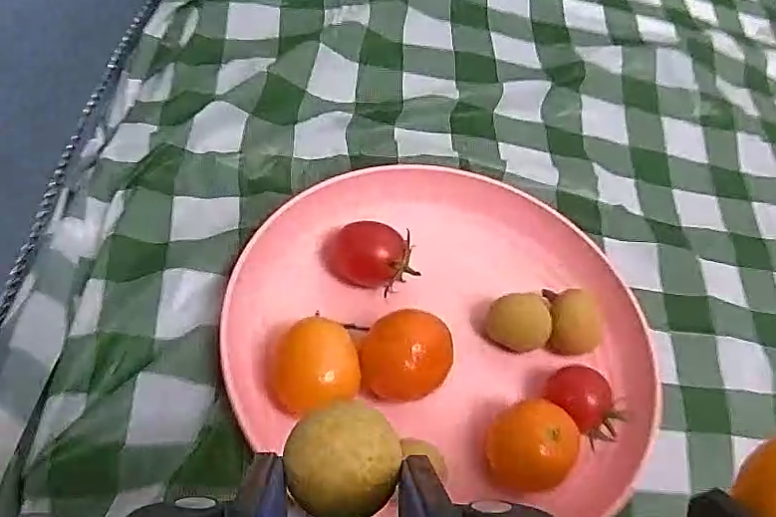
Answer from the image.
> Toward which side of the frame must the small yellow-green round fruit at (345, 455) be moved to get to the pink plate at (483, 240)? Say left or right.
right
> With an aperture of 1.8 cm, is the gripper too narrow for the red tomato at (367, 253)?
Yes.
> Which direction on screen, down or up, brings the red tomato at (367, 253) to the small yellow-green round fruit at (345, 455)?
down
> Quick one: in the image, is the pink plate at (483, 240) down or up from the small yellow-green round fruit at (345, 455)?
up
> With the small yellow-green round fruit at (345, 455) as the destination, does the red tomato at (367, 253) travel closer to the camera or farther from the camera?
closer
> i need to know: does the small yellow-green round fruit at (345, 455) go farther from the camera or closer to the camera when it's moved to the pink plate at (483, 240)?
farther
